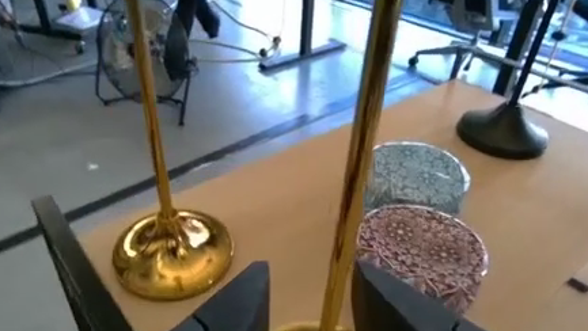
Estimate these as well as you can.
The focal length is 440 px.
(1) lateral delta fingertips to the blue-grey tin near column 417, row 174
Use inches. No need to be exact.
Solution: right 3
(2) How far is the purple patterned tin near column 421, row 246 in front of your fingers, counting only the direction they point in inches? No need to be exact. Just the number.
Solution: 4
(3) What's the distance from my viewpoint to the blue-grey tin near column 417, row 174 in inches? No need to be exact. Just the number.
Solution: 10
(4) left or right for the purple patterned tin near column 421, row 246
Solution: right
